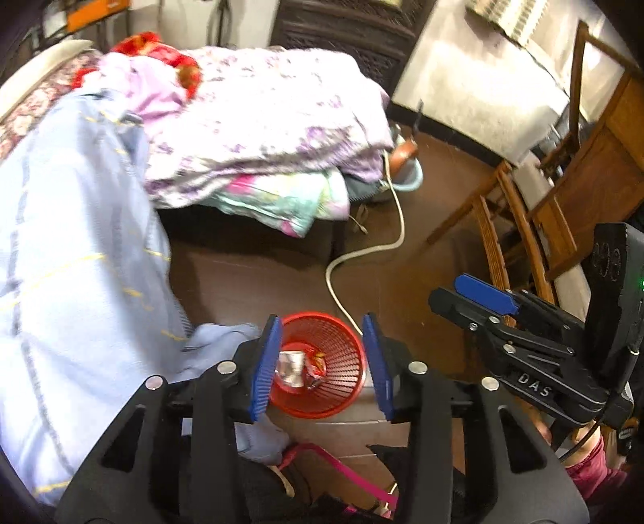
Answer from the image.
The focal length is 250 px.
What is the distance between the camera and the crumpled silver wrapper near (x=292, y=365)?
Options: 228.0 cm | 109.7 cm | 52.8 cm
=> 52.8 cm
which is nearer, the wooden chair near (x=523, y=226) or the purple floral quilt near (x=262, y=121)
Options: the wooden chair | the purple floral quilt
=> the purple floral quilt
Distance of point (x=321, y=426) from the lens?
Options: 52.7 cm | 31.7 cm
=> 52.7 cm
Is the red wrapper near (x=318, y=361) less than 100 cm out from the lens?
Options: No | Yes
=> Yes
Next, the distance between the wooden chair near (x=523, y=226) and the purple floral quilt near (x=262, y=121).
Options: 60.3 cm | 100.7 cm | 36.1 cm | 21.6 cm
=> 60.3 cm
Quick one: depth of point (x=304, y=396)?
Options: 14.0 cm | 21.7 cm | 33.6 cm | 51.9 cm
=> 51.9 cm
